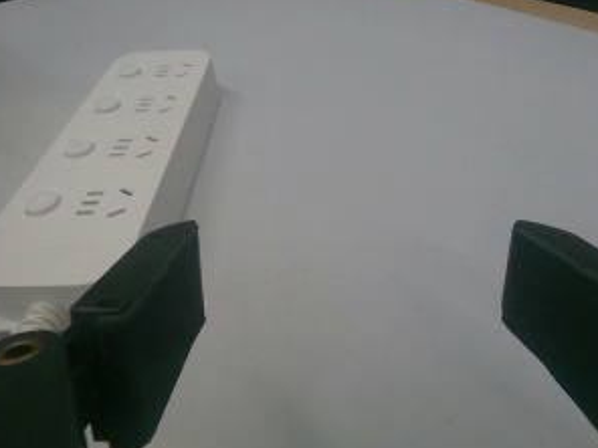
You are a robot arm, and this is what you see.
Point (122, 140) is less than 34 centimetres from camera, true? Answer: Yes
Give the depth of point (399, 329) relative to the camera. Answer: 18.2 centimetres
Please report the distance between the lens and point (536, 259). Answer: 8.5 centimetres
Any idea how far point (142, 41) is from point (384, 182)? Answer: 28.7 centimetres
